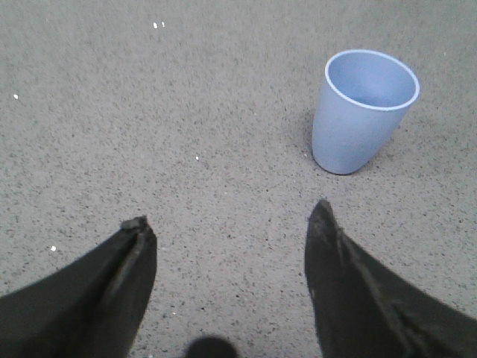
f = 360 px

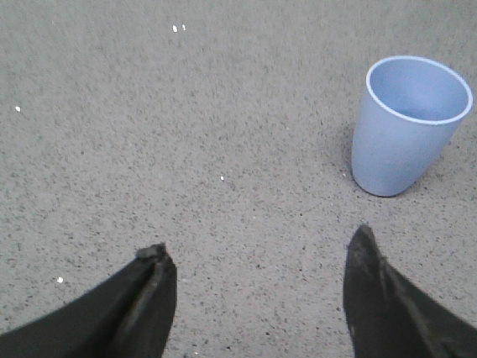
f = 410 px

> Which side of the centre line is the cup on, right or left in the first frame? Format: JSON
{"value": "right"}
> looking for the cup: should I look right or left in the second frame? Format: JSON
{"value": "right"}
